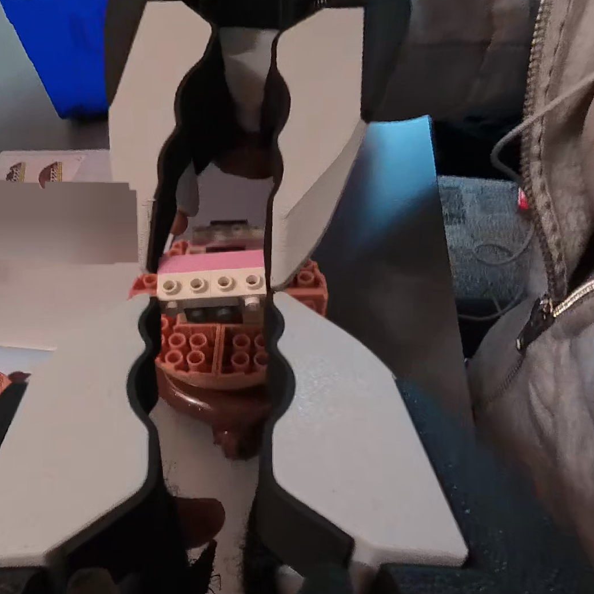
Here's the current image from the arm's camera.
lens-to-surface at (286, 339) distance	10.7cm.
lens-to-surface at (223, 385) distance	16.2cm.
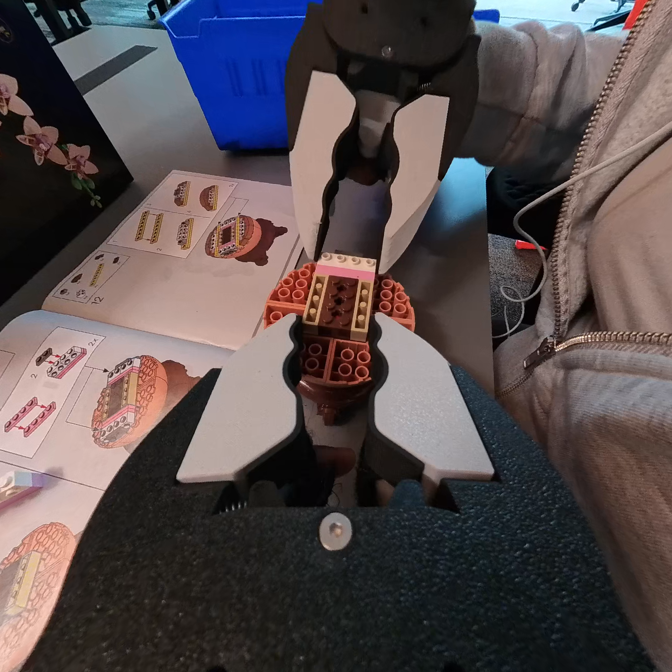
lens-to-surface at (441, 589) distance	4.3cm.
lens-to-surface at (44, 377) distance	18.3cm.
